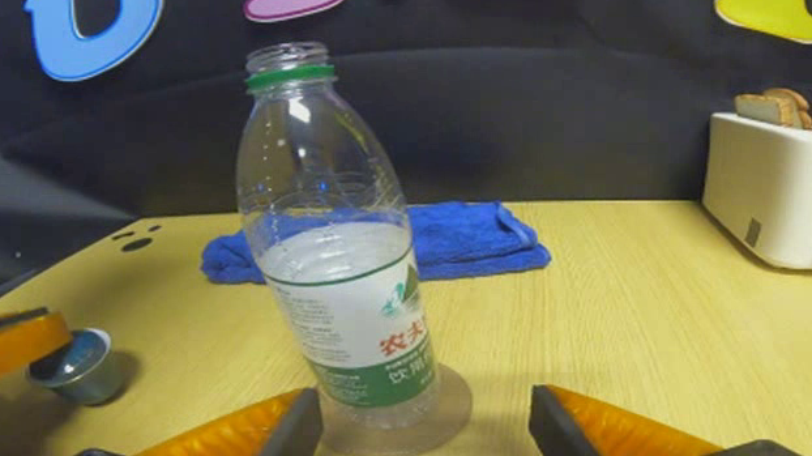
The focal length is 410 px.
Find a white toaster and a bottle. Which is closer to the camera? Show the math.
White toaster: pixel (768, 201), depth ≈ 29.9 cm
Bottle: pixel (321, 201), depth ≈ 14.2 cm
Depths: 14.2 < 29.9
Answer: bottle
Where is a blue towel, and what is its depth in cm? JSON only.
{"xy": [496, 247], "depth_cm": 39.0}
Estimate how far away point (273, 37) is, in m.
0.420
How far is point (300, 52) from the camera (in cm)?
13.2
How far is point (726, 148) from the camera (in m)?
0.381
